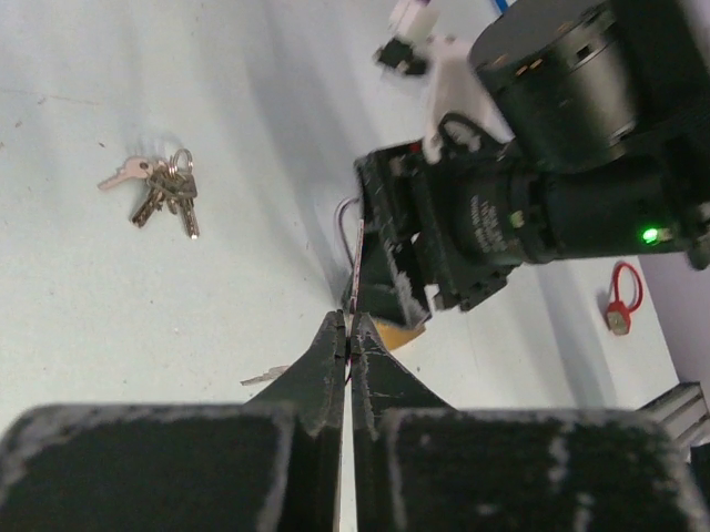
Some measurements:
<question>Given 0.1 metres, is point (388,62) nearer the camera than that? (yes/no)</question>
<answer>No</answer>
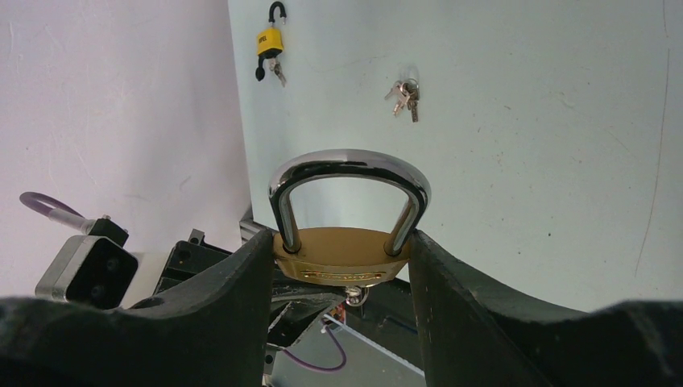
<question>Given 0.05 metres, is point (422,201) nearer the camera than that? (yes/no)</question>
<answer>No</answer>
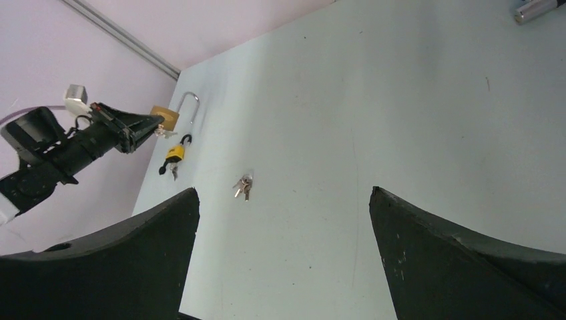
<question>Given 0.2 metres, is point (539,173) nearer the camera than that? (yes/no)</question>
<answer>No</answer>
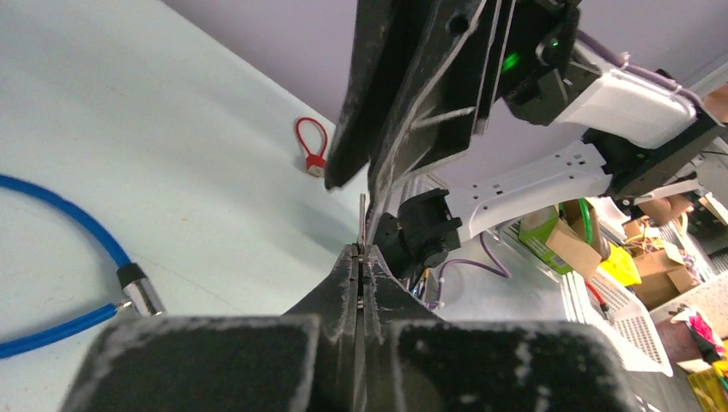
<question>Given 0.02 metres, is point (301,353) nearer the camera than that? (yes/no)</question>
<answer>No</answer>
